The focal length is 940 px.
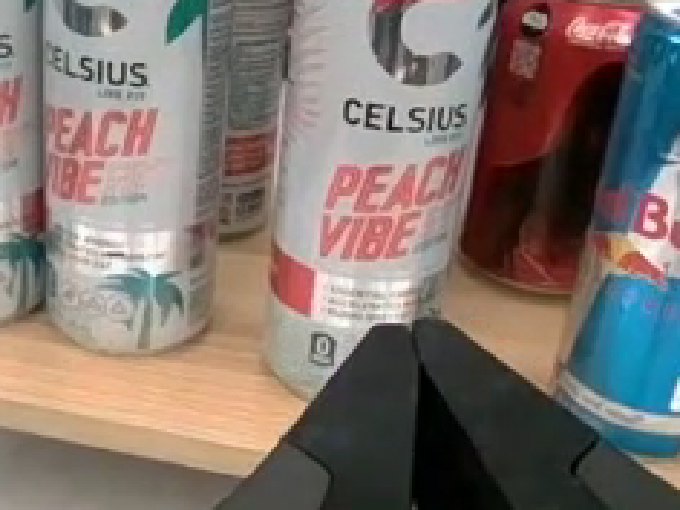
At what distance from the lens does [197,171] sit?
285mm

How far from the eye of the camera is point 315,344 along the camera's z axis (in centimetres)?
29.0

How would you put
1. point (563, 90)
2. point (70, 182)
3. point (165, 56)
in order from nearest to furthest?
point (165, 56)
point (70, 182)
point (563, 90)

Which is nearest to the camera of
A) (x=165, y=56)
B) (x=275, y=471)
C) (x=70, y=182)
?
(x=275, y=471)

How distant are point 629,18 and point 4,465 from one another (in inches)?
10.64

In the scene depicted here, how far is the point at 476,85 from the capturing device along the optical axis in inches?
10.38

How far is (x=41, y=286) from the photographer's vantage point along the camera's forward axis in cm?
31.2

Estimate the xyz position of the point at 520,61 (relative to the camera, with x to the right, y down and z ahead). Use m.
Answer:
(0.066, -0.072, 0.344)

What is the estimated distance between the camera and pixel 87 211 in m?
0.29

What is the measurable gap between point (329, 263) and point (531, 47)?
124mm

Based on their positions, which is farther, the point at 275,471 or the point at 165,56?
the point at 165,56

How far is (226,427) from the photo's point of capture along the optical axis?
11.12 inches

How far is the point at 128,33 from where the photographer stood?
0.26m

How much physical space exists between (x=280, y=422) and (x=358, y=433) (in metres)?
0.22

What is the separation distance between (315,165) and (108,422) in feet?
0.33

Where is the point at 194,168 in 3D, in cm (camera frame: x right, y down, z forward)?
(-4.5, -2.7, 28.3)

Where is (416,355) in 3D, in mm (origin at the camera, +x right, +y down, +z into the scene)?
(8, 10, 95)

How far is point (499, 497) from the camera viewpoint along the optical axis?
0.07m

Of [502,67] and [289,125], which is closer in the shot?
[289,125]

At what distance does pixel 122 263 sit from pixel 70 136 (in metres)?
0.04

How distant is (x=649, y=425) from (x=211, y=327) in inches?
5.73

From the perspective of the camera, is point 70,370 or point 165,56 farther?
point 70,370

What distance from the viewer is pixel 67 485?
1.050ft
